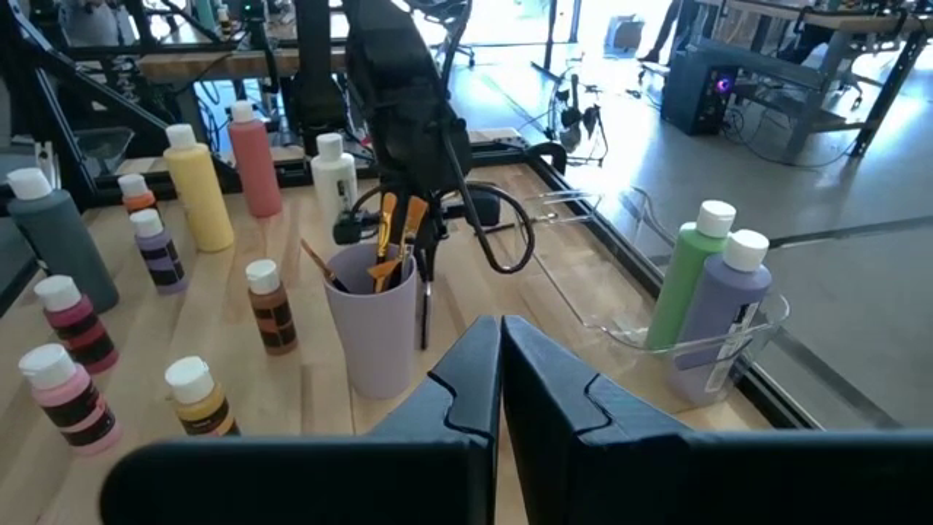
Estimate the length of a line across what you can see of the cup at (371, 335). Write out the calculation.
Real size ≈ 14.2 cm
Edge pixels: (371, 244), (371, 397)
Size in the image = 397 - 244 = 153 px
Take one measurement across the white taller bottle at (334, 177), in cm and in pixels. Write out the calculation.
Real size ≈ 4.9 cm
Edge pixels: (313, 181), (356, 174)
Size in the image = sqrt((356 - 313)^2 + (181 - 174)^2) = 44 px
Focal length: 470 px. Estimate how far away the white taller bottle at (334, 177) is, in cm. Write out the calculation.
Depth = focal length * real size / size in the image = 470 * 4.9 / 44 = 52.3 cm
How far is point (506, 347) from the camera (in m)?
0.091
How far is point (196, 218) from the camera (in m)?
0.595
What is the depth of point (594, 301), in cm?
55.8
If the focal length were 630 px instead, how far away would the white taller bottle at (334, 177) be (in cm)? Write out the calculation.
Depth = focal length * real size / size in the image = 630 * 4.9 / 44 = 70.2 cm
